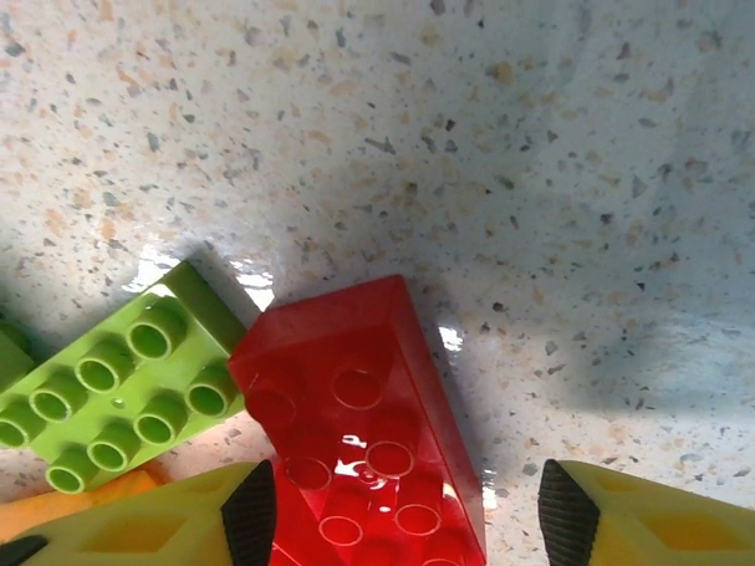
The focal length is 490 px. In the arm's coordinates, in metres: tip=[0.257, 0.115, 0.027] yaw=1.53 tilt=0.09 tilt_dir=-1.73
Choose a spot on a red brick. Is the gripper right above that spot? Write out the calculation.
Red brick: pixel (361, 448)
Spot straight below the gripper: (407, 484)
Error right in the picture ≈ -0.009 m
Error up in the picture ≈ 0.009 m
Picture right, in the arm's axes = (cos(yaw), sin(yaw)) = (cos(1.53), sin(1.53)) = (0.041, 0.999)
Picture up, in the arm's axes = (-sin(yaw), cos(yaw)) = (-0.999, 0.041)
Move = error right × picture right + error up × picture up = -0.009 × (0.041, 0.999) + 0.009 × (-0.999, 0.041) = (-0.009, -0.009) m
Target = tip + move = (0.257, 0.115) + (-0.009, -0.009) = (0.248, 0.106) m
Length of the move = √((-0.009)² + (-0.009)²) = 0.013 m
Lined up (within 0.02 m)? 0.013 < 0.02, so yes
